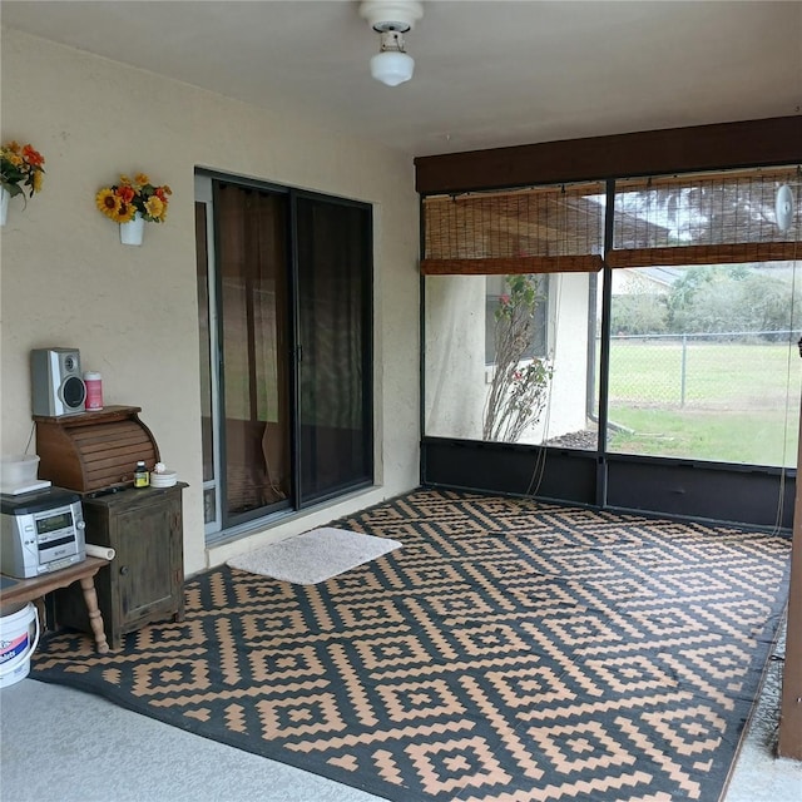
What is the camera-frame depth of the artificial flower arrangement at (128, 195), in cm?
336.9
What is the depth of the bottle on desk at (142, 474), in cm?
318.9
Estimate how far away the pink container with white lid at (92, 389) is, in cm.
320.7
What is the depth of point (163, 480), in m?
3.193
